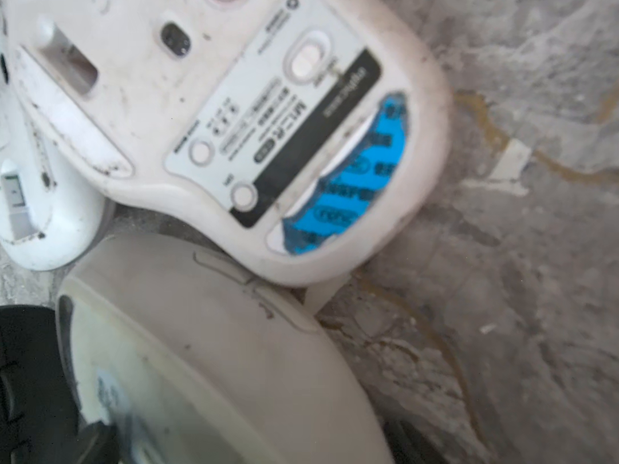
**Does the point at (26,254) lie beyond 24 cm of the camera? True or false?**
false

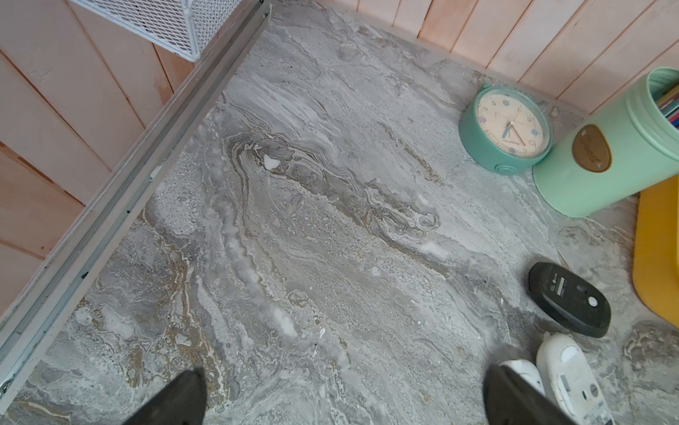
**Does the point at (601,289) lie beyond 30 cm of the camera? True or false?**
true

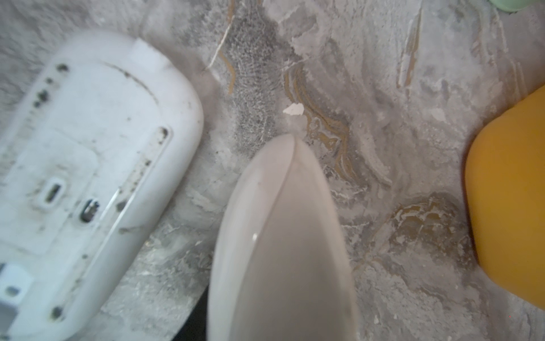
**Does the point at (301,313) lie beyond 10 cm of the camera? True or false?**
false

